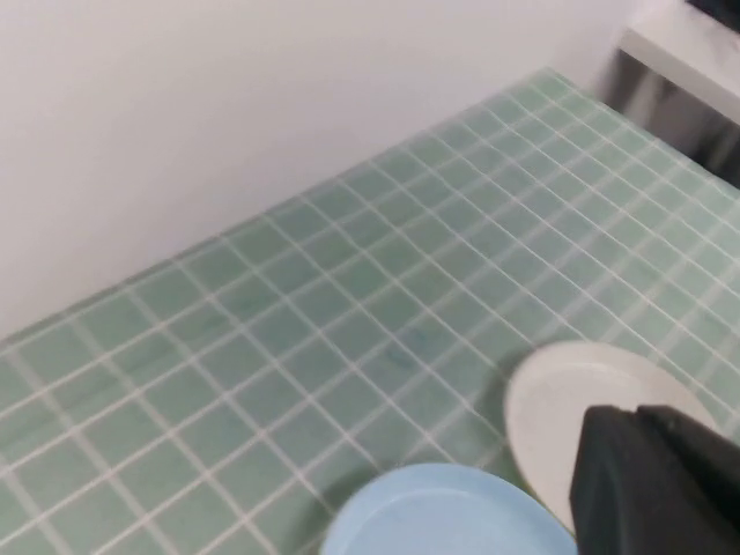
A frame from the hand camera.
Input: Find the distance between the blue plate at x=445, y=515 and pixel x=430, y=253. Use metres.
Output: 0.259 metres.
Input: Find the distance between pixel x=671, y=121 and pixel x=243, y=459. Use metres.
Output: 0.972 metres.
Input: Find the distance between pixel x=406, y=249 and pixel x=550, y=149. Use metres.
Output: 0.242 metres.
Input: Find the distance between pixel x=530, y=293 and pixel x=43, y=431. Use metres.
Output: 0.412 metres.
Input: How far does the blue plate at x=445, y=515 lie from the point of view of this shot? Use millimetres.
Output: 481 millimetres.
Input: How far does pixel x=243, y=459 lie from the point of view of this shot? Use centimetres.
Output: 50.1 centimetres.
